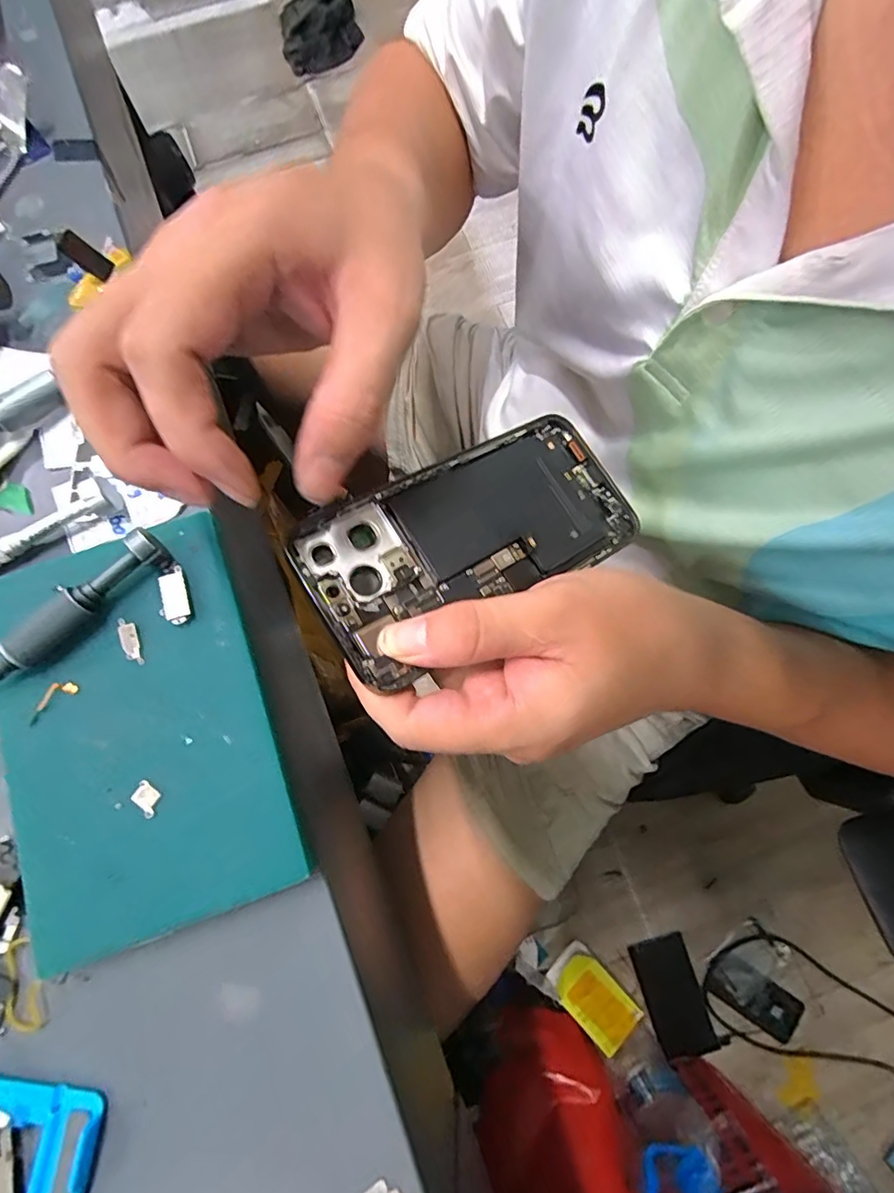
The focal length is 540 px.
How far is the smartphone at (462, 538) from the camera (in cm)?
24.1
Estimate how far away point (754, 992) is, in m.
0.839
